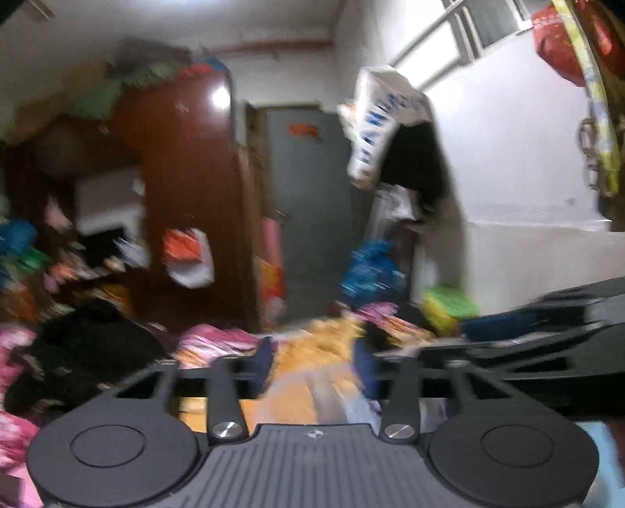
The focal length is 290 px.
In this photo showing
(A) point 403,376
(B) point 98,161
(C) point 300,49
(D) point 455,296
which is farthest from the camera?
(C) point 300,49

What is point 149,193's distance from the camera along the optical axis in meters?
2.03

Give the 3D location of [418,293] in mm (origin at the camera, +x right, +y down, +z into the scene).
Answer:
(601, 81, 1602)

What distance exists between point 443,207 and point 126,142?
241.7 cm

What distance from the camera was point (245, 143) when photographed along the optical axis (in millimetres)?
2530

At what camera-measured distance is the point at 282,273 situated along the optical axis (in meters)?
2.59

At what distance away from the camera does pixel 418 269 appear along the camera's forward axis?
1.60m

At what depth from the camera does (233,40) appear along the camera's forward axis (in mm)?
2177

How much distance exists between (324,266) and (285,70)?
2.10 meters

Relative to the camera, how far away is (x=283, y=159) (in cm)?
243.5

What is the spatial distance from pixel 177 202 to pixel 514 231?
2.23 metres

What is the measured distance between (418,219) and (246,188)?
1683mm

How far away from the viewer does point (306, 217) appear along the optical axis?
2583mm

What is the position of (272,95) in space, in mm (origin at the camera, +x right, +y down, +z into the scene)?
(-411, -1841, 2503)

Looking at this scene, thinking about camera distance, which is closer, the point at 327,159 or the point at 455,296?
the point at 455,296

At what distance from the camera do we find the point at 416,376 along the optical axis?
0.301 feet

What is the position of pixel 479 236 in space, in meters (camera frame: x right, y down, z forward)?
(0.681, -0.175, 1.055)

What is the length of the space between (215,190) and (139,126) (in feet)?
3.08

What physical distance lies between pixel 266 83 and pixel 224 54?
0.58 metres

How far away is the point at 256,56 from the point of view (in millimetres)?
2376

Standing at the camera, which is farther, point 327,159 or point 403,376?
point 327,159

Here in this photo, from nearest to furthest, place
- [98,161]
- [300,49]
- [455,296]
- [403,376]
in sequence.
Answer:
[403,376], [455,296], [98,161], [300,49]

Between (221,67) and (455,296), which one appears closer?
(455,296)
